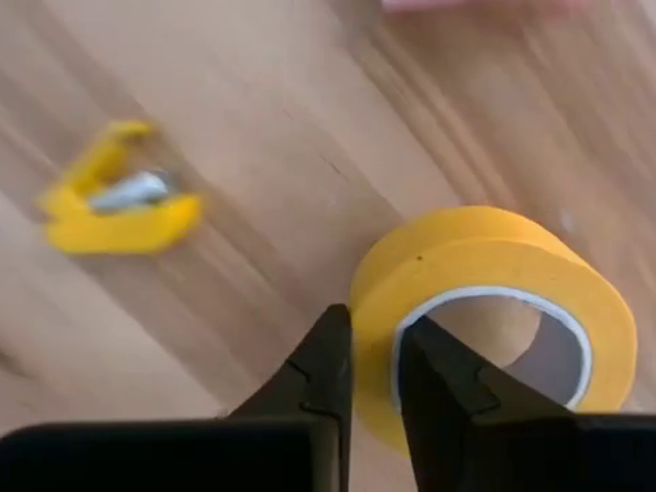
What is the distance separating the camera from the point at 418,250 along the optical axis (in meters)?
0.102

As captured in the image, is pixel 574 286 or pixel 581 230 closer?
pixel 574 286

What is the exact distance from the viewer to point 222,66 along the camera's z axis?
123 millimetres

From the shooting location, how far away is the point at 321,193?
0.130 m

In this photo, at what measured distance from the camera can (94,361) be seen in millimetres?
157

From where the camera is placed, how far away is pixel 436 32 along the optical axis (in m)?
0.114

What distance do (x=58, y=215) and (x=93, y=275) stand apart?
0.075ft

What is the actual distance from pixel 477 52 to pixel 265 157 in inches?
2.50

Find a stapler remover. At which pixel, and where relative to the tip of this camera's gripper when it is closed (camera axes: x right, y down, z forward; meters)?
(119, 207), offset (-0.076, -0.031, 0.026)

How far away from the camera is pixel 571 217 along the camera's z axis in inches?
4.83

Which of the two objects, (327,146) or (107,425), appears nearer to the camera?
(107,425)

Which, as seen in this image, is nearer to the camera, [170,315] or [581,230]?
[581,230]

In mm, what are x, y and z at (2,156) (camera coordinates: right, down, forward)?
(-102, -28, 139)

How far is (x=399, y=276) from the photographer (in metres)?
0.101

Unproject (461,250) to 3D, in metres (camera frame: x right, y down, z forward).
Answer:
(0.030, 0.001, 0.100)

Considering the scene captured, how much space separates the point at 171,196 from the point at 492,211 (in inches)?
3.67

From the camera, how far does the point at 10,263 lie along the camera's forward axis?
15.0 centimetres

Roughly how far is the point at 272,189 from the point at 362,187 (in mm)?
27
